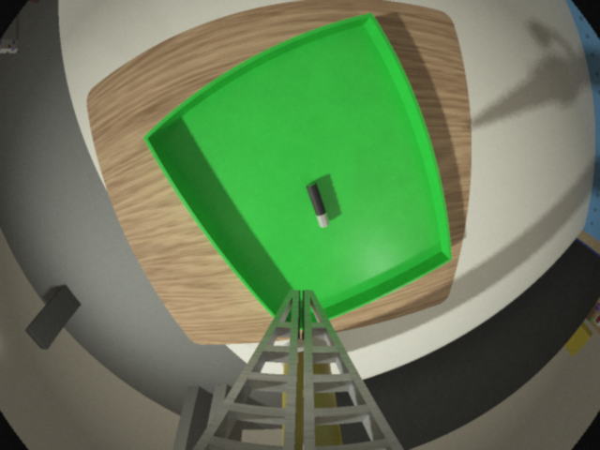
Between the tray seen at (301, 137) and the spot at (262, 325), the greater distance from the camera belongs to the spot at (262, 325).
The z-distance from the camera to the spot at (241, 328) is 295 millimetres.
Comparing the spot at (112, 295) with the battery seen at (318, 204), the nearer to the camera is the battery seen at (318, 204).
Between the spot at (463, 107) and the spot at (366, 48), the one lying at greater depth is the spot at (463, 107).
